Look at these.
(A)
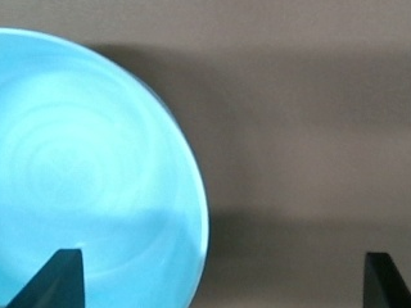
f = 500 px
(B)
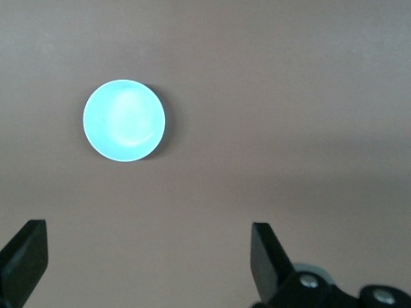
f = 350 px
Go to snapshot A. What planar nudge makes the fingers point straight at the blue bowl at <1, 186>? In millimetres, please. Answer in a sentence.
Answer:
The horizontal and vertical correction to target the blue bowl at <1, 186> is 90 millimeters left and 16 millimeters up.
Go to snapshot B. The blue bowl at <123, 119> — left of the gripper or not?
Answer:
yes
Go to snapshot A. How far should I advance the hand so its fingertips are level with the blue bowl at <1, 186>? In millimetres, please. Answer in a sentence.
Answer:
The approach-axis offset between the TCP and the blue bowl at <1, 186> is 31 millimeters.
